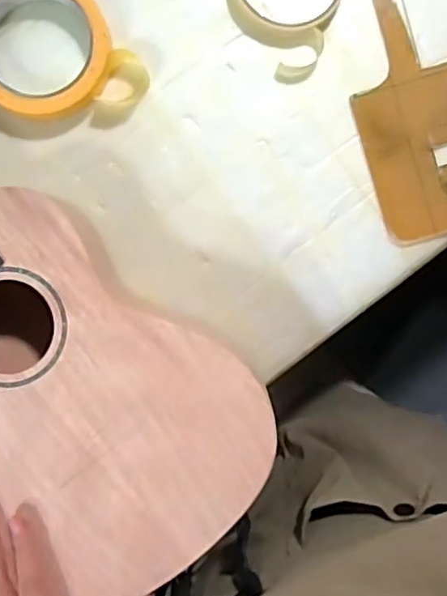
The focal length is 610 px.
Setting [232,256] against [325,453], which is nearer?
[232,256]

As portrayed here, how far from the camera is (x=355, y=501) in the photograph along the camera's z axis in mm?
426

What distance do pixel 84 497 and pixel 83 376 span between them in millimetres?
75

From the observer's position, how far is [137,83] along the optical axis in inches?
17.16

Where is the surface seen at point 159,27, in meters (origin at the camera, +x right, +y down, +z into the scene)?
(-0.047, -0.200, 0.433)

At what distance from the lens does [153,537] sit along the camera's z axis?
0.393m

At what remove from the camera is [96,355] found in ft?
1.275

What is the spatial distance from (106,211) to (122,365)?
0.401 ft

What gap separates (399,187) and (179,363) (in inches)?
8.40

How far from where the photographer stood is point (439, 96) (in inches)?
17.72

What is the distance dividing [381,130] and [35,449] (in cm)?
32.9

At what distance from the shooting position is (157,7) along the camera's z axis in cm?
43.2

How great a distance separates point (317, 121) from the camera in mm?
447

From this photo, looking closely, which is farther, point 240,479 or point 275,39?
point 275,39

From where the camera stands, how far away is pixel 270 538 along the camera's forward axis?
0.461 metres

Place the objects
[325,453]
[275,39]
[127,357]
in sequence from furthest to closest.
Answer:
1. [325,453]
2. [275,39]
3. [127,357]

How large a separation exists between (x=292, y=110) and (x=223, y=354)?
191mm

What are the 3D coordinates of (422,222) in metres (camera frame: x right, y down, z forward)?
(0.151, -0.058, 0.456)

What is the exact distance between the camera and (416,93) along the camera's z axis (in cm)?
44.7

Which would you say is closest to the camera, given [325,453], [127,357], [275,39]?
[127,357]

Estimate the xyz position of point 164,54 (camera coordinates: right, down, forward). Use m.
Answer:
(-0.043, -0.180, 0.435)

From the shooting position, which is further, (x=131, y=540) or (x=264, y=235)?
(x=264, y=235)

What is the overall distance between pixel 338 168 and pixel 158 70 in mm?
152
